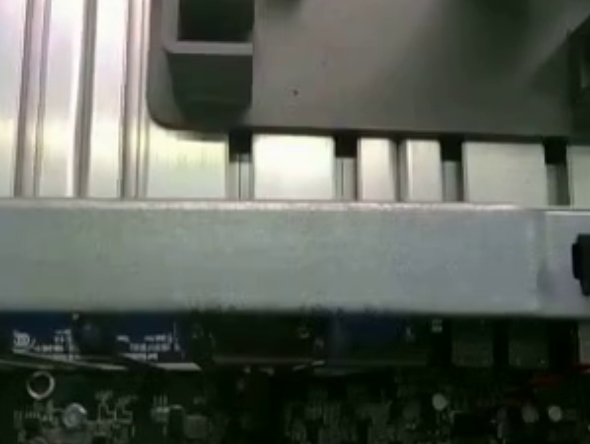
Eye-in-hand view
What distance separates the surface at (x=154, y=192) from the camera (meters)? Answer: 0.286 m
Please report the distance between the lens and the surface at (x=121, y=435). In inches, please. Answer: 9.7 in
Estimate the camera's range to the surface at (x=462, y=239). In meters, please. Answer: 0.114 m
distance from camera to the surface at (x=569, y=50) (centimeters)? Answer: 30.4 cm
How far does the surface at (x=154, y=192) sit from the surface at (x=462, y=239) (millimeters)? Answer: 188 mm
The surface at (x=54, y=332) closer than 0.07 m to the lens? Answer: Nope
